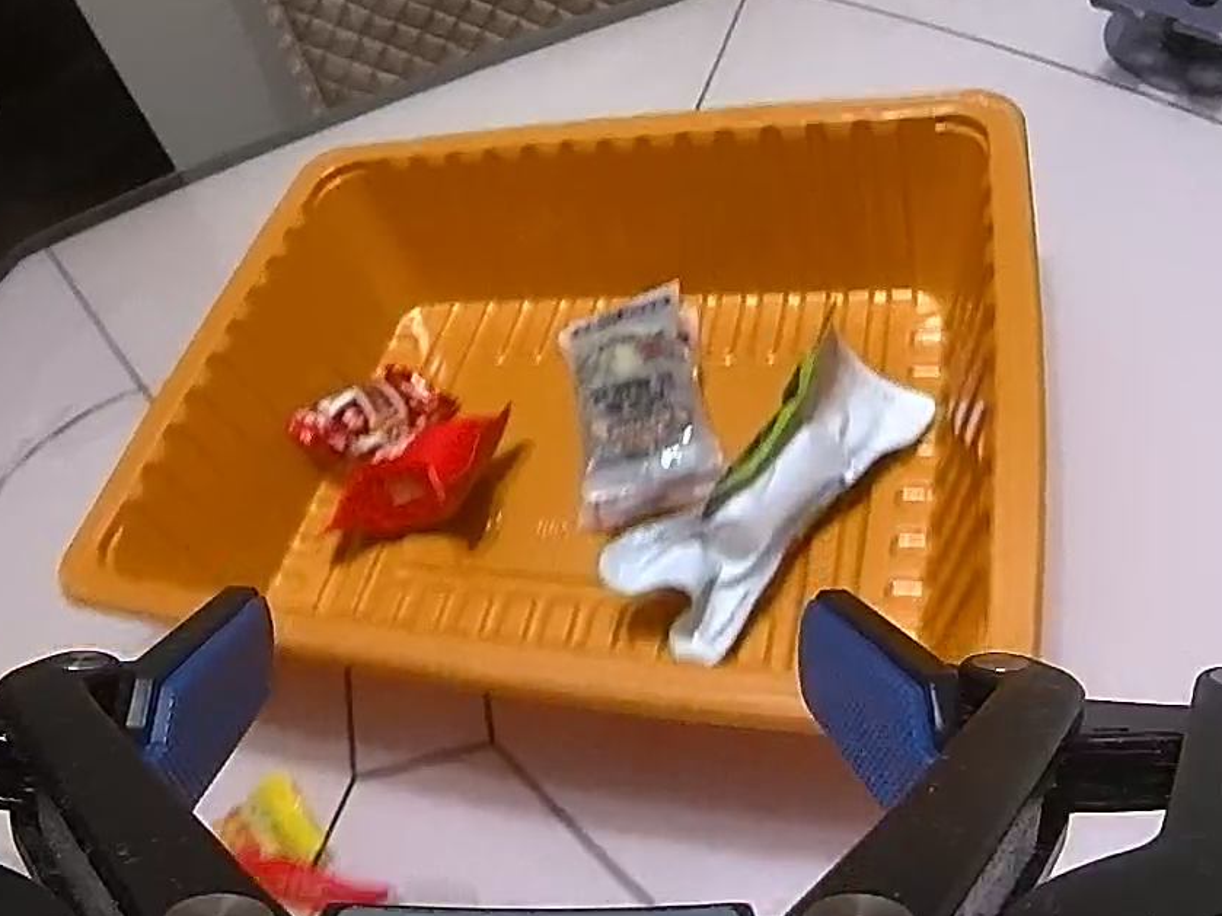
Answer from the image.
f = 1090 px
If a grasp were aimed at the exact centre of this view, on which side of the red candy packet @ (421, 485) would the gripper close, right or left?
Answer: right
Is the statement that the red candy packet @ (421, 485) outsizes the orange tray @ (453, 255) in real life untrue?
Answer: yes
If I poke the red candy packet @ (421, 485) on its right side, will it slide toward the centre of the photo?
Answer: no
